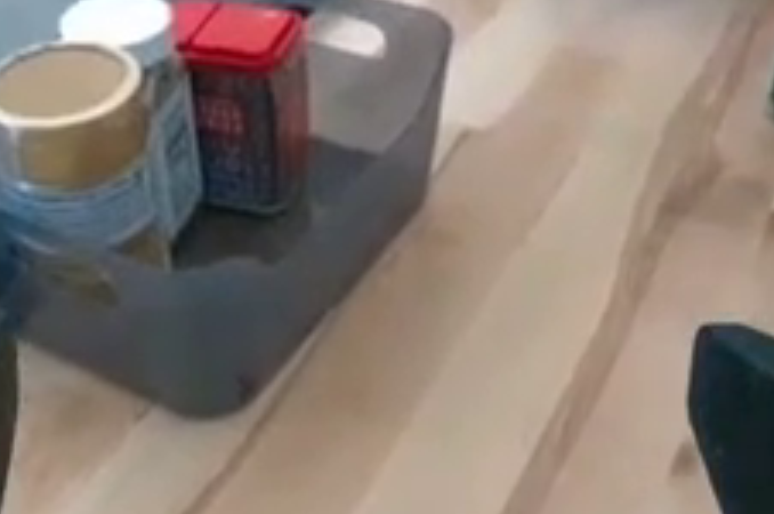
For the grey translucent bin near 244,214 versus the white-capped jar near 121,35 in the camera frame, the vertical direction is down.
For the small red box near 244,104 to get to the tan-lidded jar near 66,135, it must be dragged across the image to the left.
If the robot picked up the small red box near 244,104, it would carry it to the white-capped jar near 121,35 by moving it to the left in the frame.
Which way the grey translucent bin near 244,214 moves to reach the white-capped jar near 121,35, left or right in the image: left.
